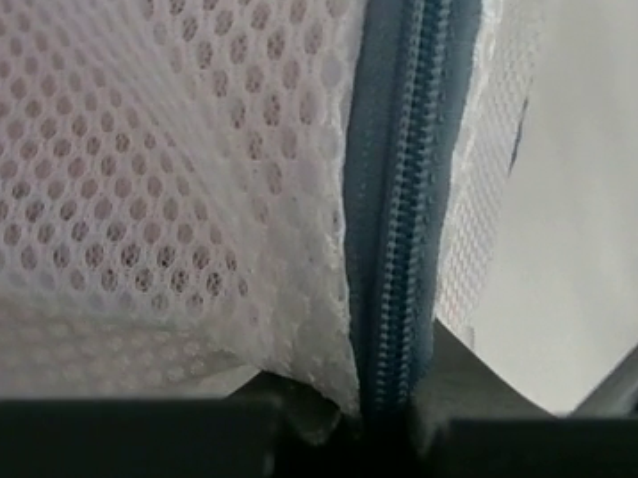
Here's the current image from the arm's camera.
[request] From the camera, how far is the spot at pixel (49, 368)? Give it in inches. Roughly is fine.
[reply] 5 inches
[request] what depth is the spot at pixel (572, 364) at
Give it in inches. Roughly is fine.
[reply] 15 inches
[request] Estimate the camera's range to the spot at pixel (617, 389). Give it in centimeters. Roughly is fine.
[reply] 39 centimeters
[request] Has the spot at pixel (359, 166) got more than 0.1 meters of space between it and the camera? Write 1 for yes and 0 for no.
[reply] 0
